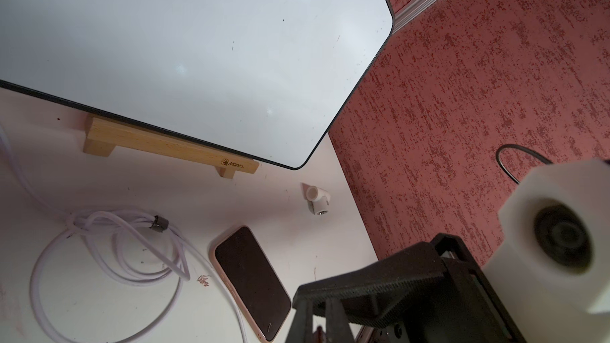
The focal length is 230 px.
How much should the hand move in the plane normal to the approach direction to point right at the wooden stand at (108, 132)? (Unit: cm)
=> To center the wooden stand at (108, 132) on the tool axis, the gripper moves 19.6 centimeters to the left and 3.2 centimeters up.
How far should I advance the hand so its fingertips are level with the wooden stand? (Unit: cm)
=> For the fingertips to be even with the wooden stand, the arm must advance 14.4 centimeters.
